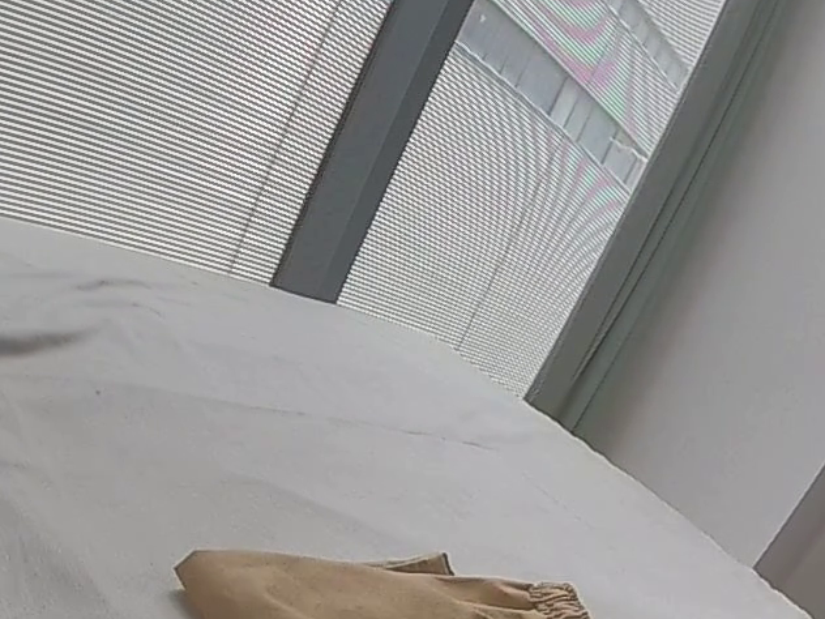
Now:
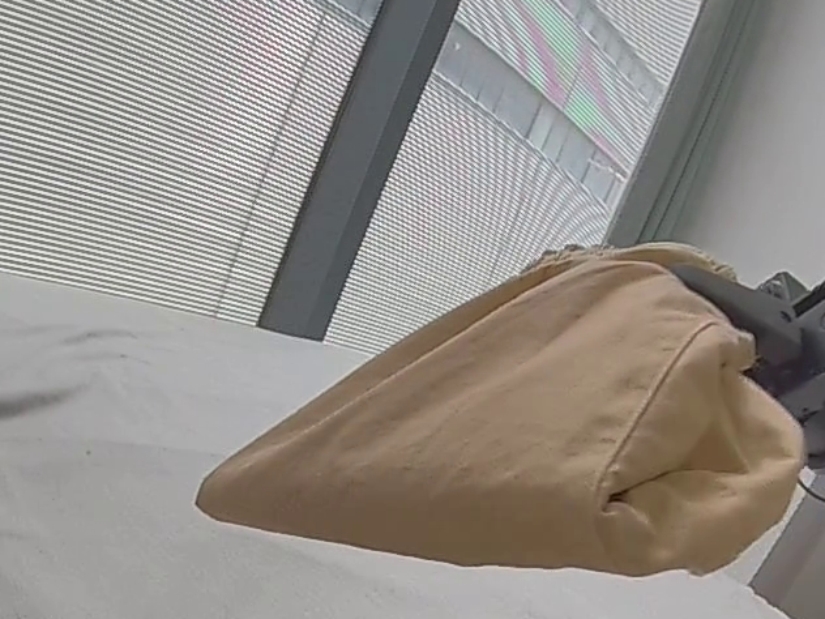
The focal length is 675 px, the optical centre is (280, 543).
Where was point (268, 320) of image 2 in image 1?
[281, 280]
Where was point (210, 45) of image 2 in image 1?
[233, 4]
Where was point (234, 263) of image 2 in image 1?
[248, 226]
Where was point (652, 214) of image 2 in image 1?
[669, 198]
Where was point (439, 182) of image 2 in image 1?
[457, 153]
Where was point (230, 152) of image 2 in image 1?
[248, 112]
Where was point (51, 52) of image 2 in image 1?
[72, 4]
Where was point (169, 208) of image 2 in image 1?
[184, 166]
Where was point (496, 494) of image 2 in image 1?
moved
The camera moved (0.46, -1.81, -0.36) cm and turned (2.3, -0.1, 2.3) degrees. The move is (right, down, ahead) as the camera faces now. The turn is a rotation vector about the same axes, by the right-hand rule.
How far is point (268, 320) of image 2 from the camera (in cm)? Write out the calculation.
Same point in image 1: (281, 280)
Lens distortion: too large to triangulate
Depth ~ 153.5 cm
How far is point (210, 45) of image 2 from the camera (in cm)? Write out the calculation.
Same point in image 1: (233, 4)
Lens distortion: too large to triangulate
Depth ~ 110.3 cm
